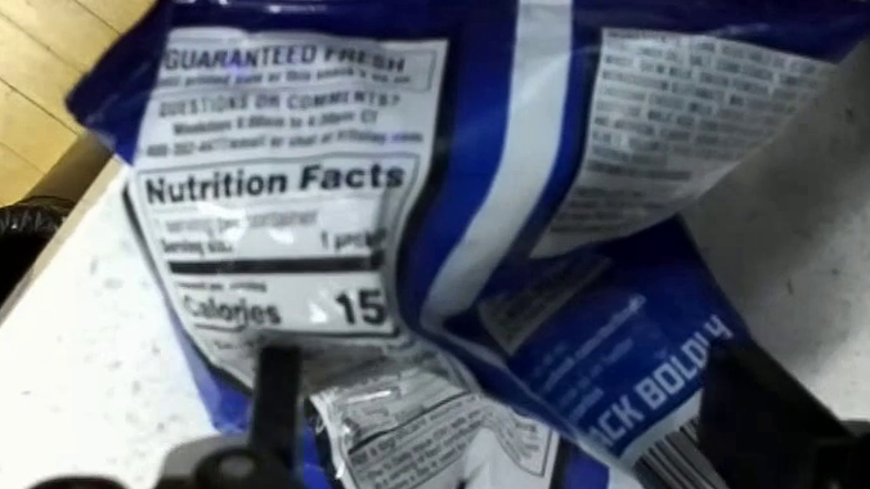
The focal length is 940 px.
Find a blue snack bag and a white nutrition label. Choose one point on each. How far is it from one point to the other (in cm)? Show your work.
Blue snack bag: at (418, 142), depth ~ 13.2 cm
White nutrition label: at (287, 122), depth ~ 14.0 cm
Gap across the image ~ 1.9 cm
Depth gap = 14.0 - 13.2 = 0.8 cm
Straight-line distance = sqrt(gap across the image**2 + depth gap**2) = sqrt(1.9**2 + 0.8**2) = 2.1 cm
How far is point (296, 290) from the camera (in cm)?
13.9
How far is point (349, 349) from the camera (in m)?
0.142
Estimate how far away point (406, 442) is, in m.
0.184
